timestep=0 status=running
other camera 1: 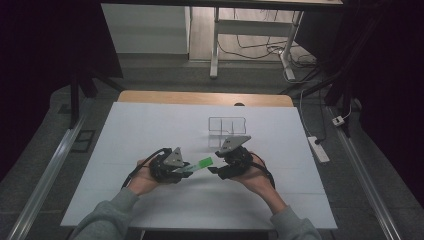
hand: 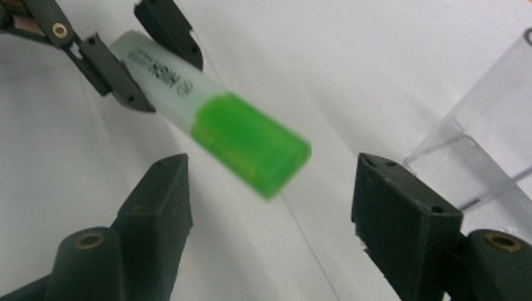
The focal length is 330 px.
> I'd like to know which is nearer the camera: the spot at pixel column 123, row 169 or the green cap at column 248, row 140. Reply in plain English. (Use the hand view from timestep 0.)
The green cap at column 248, row 140 is closer.
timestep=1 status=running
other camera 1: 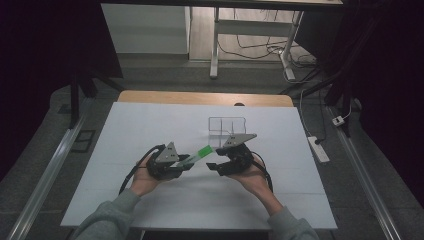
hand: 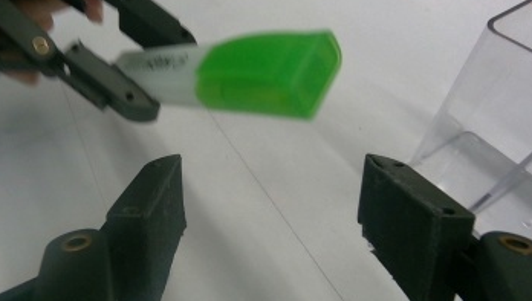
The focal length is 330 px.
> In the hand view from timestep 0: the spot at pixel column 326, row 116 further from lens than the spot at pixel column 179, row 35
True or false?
True.
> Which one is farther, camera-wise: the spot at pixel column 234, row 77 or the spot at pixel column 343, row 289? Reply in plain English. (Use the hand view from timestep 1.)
It's the spot at pixel column 343, row 289.
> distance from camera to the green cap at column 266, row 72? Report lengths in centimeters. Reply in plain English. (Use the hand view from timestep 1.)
Its depth is about 9.5 cm.
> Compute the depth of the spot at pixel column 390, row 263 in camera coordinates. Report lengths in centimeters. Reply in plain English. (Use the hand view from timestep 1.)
Depth: 8.7 cm.
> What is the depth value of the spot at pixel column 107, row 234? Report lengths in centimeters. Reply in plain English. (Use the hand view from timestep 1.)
I'd estimate 6.6 cm.
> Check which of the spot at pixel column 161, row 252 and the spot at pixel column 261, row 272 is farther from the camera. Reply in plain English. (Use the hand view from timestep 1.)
Farther: the spot at pixel column 261, row 272
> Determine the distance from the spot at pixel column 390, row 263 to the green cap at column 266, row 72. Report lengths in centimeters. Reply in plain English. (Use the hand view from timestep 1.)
I get 6.1 cm.
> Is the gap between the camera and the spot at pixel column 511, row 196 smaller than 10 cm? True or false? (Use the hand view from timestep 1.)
False.
